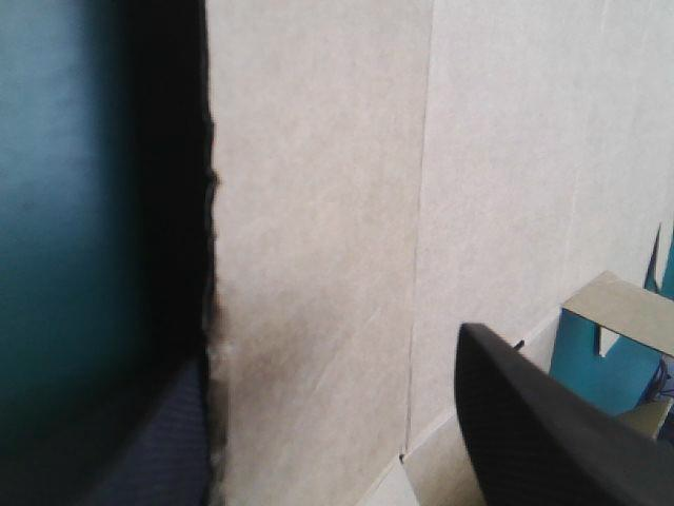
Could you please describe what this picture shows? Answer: It is a close-up view of a pale, cardboard-like panel with a creased surface, with dark blurry shapes near the bottom, a dark teal area on the left and a teal and tan object on the right.
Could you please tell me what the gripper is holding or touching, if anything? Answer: The pale panel lies between the dark gripper fingers, but it isn't clear whether they are touching it.
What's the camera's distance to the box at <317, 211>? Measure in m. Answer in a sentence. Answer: The box at <317, 211> sits 0.125 metres from the camera.
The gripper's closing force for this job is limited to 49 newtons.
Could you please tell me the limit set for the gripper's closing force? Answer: The gripper's closing force is limited to 49 newtons.
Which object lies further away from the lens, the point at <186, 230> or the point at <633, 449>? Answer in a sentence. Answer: Of the point at <186, 230> and the point at <633, 449>, the camera is farther from the point at <186, 230>.
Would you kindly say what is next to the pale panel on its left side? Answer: A dark teal area is to the left of the pale panel, with a dark strip between them.
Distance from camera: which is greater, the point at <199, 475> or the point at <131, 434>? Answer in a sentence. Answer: Of the pair the point at <199, 475> and the point at <131, 434>, the one farther out is the point at <199, 475>.
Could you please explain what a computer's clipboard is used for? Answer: A clipboard temporarily holds copied or cut content so that it can be pasted somewhere else.
